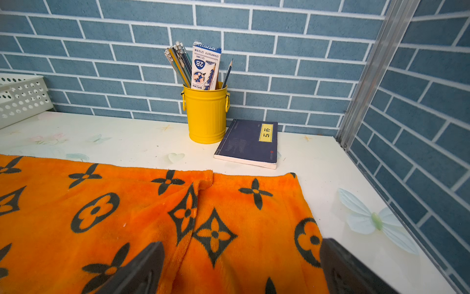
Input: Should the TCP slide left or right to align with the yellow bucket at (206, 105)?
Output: Confirmed: left.
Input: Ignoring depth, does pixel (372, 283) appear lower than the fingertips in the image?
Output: Yes.
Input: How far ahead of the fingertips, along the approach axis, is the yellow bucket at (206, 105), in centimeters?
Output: About 29.4 centimeters along the axis.
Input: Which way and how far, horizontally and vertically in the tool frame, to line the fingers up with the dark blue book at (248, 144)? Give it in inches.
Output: You'd move 1.0 inches to the right and 2.8 inches down.
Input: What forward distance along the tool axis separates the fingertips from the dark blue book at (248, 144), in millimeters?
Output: I'd say 291 millimeters.
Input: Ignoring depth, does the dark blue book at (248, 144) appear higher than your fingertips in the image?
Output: Yes.
